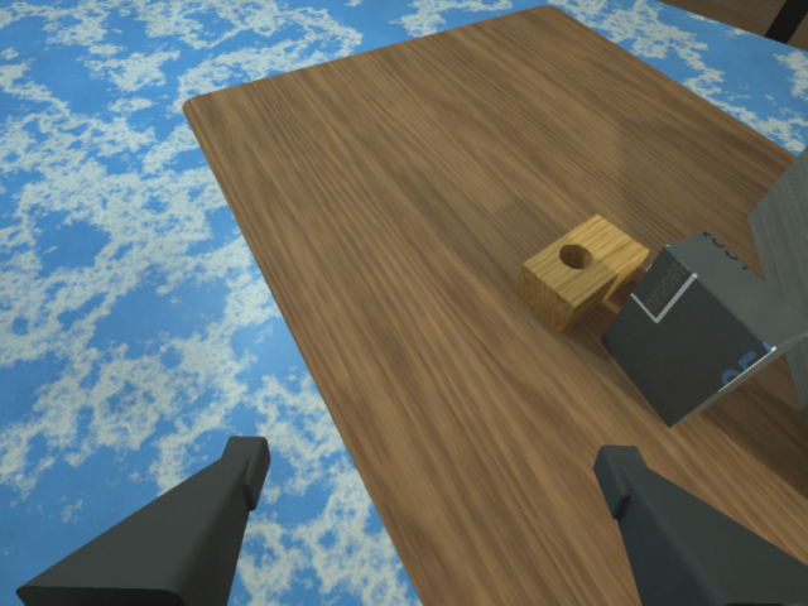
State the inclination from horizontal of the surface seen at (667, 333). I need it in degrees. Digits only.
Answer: 90
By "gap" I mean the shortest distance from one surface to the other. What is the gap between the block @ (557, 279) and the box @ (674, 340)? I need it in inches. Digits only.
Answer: 0.7
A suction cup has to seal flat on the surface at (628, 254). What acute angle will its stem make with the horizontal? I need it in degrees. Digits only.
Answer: 90
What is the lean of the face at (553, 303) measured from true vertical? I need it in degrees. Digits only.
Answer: 0
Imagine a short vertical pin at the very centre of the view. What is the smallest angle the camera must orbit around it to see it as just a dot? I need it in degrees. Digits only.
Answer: 35
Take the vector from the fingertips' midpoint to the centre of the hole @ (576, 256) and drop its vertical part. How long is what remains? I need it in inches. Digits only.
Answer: 6.7
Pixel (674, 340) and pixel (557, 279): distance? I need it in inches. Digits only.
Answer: 2.7
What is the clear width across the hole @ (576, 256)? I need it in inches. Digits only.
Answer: 0.8
